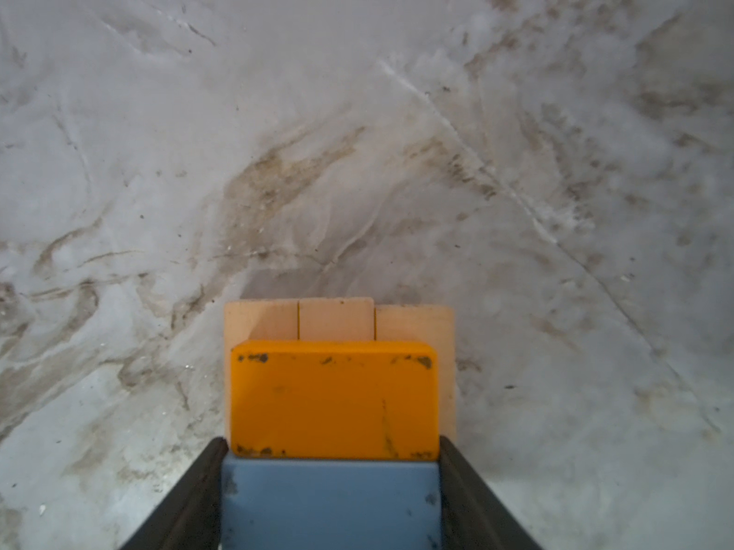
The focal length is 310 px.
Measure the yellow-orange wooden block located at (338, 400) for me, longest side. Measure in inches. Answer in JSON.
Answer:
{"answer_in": 2.2}
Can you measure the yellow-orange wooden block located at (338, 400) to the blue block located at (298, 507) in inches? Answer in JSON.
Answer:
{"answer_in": 1.1}
